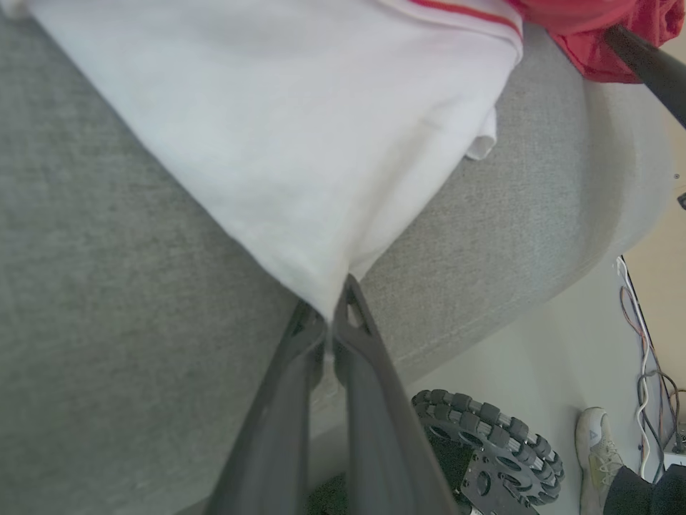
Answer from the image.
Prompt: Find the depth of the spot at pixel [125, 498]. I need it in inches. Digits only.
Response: 2.6

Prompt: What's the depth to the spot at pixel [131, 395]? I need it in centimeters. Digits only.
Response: 6.8

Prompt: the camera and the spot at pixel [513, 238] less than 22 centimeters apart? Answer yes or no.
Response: yes

